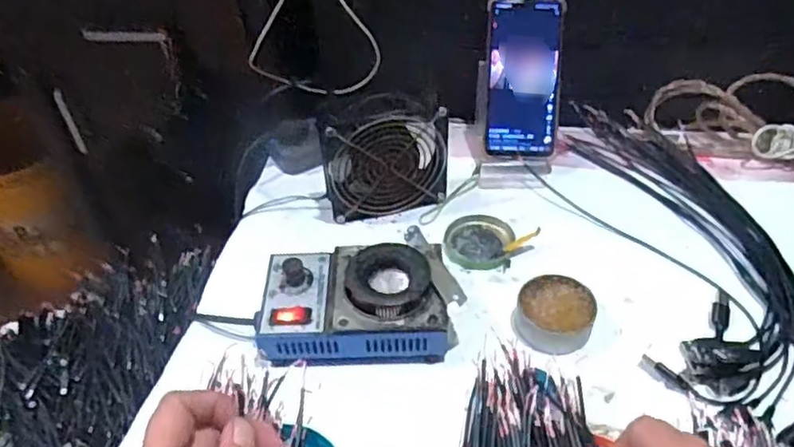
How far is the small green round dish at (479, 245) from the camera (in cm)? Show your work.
Opposite edges: (443, 238), (515, 238)
Actual size ≈ 7.0 cm
Size in pixels = 515 - 443 = 72 px
Focal length ≈ 640 px
Depth = focal length · actual size / size in pixels = 640 · 7.0 / 72 = 62.2 cm
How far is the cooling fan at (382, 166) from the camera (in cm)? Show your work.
Opposite edges: (321, 152), (447, 152)
Actual size ≈ 12.4 cm
Size in pixels = 447 - 321 = 126 px
Depth = focal length · actual size / size in pixels = 640 · 12.4 / 126 = 63.0 cm
